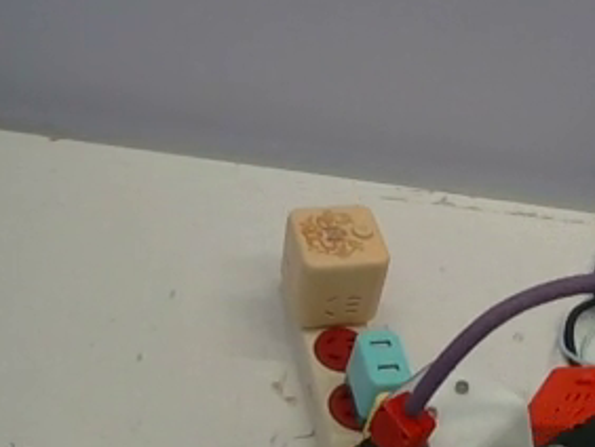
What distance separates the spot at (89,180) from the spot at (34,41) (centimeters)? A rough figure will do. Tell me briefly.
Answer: They're about 12 cm apart.
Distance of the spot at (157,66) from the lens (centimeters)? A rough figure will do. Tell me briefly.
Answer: I'd estimate 69 cm.
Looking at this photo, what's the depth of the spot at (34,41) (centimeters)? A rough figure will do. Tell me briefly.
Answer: Close to 69 cm.
